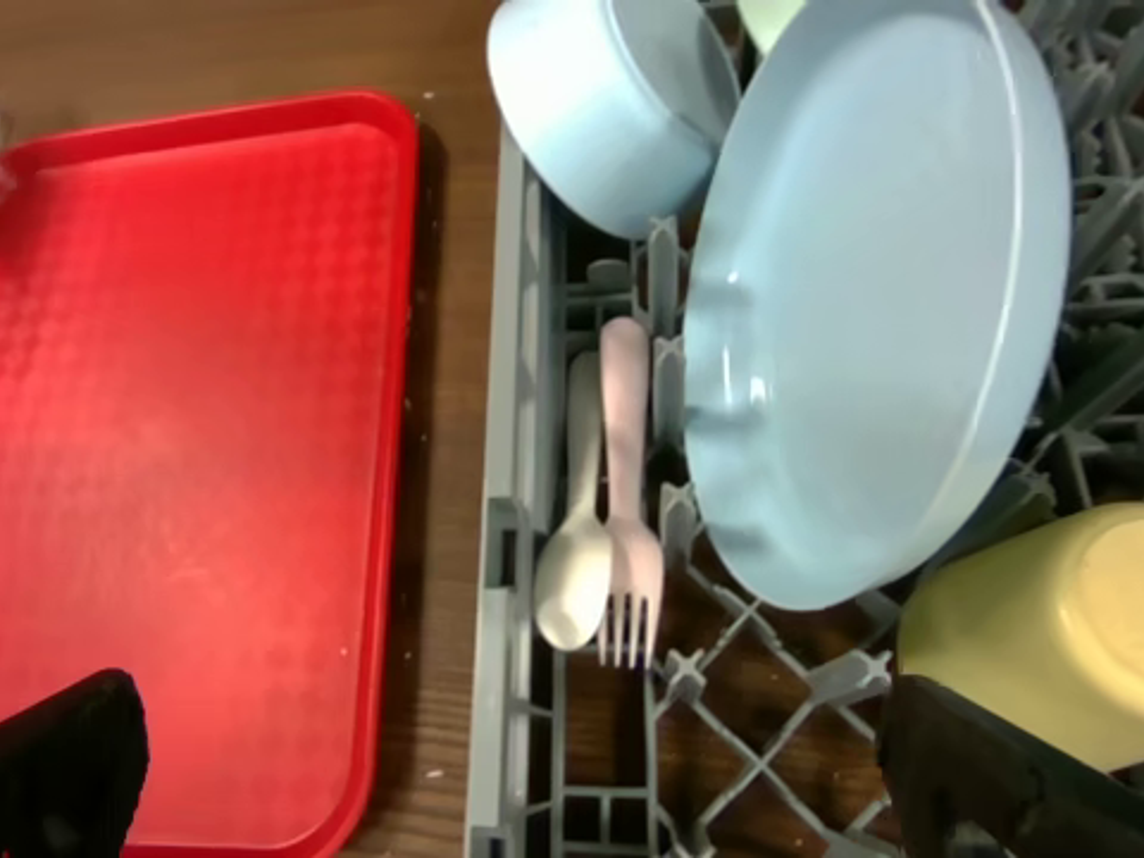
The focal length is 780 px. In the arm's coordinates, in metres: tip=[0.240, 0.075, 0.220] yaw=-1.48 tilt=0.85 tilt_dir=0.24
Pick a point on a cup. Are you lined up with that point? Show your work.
Cup: pixel (1116, 632)
Going straight down, the gripper lands at: (605, 745)
Offset right in the image: about 0.129 m
Offset up in the image: about 0.023 m
Image right, in the arm's axes = (cos(yaw), sin(yaw)) = (cos(-1.48), sin(-1.48)) = (0.091, -0.996)
Image up, in the arm's axes = (-sin(yaw), cos(yaw)) = (0.996, 0.091)
Move = offset right * image right + offset up * image up = 0.129 * (0.091, -0.996) + 0.023 * (0.996, 0.091) = (0.035, -0.126) m
Goal = tip + move = (0.240, 0.075) + (0.035, -0.126) = (0.275, -0.051) m
Distance to move = sqrt(0.035^2 + (-0.126)^2) = 0.131 m
Lined up (within 0.02 m)? 0.131 >= 0.02, so no
